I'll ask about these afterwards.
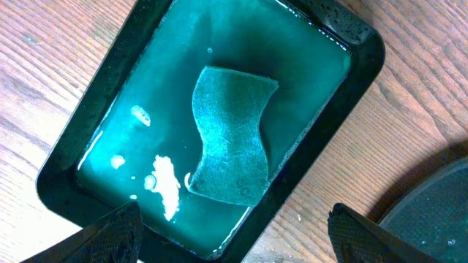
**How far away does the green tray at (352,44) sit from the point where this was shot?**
21.7 cm or so.

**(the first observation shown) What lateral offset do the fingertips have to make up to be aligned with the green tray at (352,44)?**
Probably 10.8 cm right.

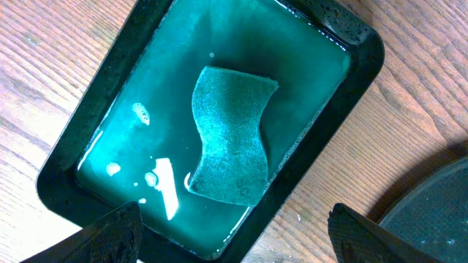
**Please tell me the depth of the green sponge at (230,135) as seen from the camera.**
20.7 cm.

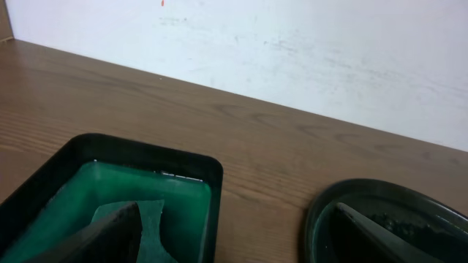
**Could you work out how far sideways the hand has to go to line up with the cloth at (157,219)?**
For the cloth at (157,219): 7.8 cm left.

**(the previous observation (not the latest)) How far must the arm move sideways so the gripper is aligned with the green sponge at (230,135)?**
Probably 0.4 cm left.

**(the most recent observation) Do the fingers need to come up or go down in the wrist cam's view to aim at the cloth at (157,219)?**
Down, as the camera sees it.

